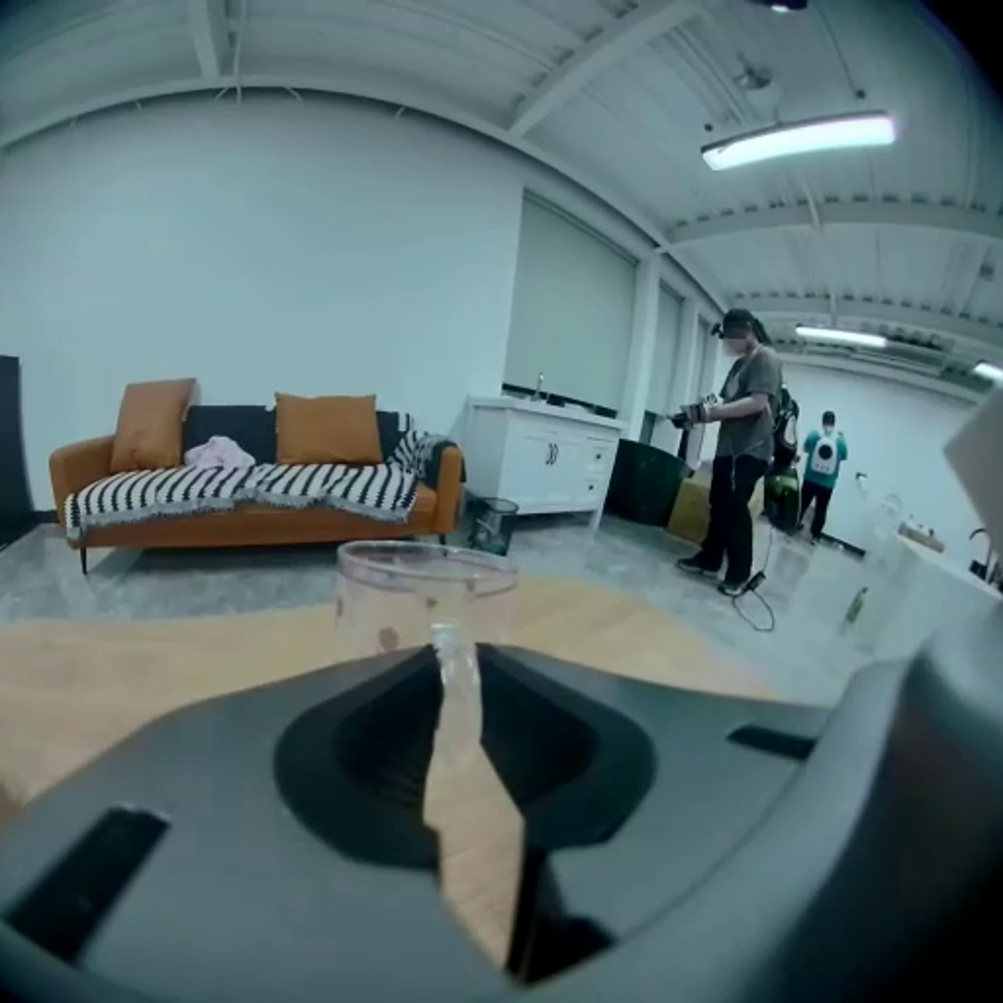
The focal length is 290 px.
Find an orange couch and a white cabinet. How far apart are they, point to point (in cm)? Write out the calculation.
Orange couch: pixel (257, 527), depth ≈ 94.6 cm
White cabinet: pixel (539, 453), depth ≈ 164.9 cm
Offset across the image ≈ 124.5 cm
Depth offset = 164.9 - 94.6 = 70.3 cm
Straight-line distance = √(offset across the image² + depth offset²) = √(124.5² + 70.3²) = 143.0 cm
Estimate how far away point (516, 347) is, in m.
2.058
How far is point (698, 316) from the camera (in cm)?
291.0
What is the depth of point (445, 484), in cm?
122.6
